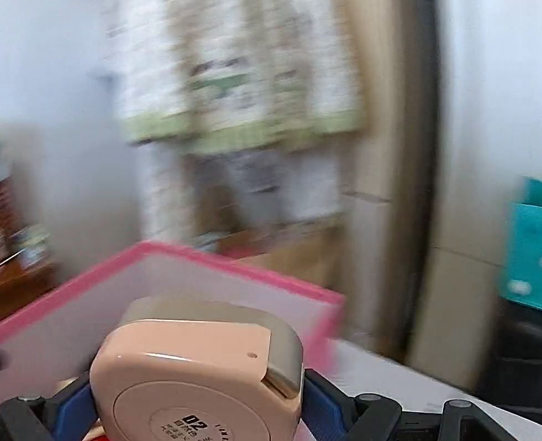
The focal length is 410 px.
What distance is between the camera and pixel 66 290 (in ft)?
1.061

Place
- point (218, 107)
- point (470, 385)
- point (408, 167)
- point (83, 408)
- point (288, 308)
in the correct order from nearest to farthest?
1. point (83, 408)
2. point (288, 308)
3. point (218, 107)
4. point (470, 385)
5. point (408, 167)

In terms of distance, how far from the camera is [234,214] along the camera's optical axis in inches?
60.52

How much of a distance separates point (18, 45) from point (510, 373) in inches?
61.36

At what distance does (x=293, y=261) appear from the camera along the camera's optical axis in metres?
1.085

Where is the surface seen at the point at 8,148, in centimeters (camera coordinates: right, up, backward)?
(-81.0, 25.9, -109.9)

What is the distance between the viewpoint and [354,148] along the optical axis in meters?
1.158

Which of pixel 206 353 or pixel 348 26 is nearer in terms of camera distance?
pixel 206 353

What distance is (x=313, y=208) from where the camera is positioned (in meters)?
1.181

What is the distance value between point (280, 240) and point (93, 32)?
0.933 metres

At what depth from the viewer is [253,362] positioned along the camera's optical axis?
0.341 feet

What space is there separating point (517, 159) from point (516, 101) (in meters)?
0.125

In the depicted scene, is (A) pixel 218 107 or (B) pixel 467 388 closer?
(A) pixel 218 107

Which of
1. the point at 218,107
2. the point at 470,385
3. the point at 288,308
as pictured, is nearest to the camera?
the point at 288,308

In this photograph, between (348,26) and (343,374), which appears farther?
(348,26)

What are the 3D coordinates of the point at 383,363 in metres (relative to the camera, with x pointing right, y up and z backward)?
(0.119, -0.140, -0.393)

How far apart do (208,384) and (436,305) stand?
3.398ft

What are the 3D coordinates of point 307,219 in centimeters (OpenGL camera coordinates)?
(10.6, 0.3, -119.3)

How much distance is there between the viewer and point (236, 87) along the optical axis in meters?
0.825

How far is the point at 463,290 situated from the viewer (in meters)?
0.955

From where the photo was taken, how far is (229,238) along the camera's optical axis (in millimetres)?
1221

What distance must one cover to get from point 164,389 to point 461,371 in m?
1.129

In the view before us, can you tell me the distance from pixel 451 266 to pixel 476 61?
0.490 m
